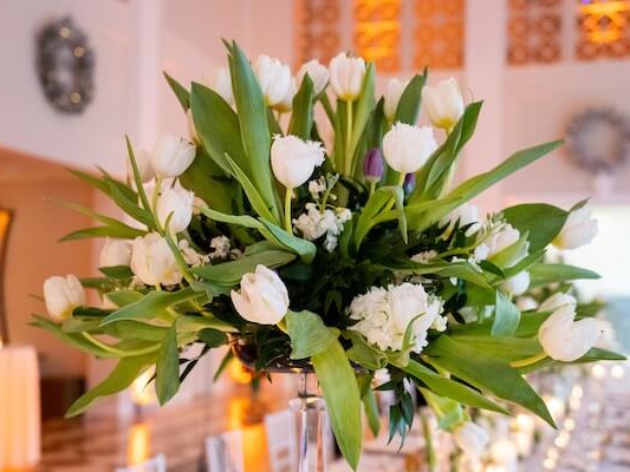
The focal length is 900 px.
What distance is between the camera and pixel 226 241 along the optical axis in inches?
56.4

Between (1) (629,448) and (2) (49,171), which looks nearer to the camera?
(1) (629,448)

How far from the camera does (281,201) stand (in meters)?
1.49

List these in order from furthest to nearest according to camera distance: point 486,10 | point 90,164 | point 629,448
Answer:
point 486,10
point 90,164
point 629,448

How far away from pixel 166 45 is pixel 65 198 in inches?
79.9

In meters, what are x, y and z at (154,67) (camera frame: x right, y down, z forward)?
(-1.65, -1.73, 9.31)

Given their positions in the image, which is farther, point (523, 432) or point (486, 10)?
point (486, 10)

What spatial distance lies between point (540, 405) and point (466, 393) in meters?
0.11

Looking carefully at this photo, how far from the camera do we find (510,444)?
8.53 ft

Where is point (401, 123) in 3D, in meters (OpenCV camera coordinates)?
(0.14, -0.18, 1.42)

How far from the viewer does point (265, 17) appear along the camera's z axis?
11372 millimetres

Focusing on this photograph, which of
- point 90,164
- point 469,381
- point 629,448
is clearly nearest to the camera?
point 469,381

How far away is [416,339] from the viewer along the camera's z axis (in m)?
1.26

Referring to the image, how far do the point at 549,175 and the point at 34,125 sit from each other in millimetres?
5807

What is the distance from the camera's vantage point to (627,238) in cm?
1183

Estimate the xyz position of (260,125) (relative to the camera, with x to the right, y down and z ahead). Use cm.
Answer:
(-8, -17, 136)

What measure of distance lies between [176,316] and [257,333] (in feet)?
0.41

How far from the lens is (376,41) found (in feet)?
36.5

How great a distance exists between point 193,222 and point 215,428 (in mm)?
7196

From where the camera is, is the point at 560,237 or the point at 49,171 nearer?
the point at 560,237

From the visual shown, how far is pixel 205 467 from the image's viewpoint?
18.8ft

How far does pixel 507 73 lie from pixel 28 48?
5579 mm

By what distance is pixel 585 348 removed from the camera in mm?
1218
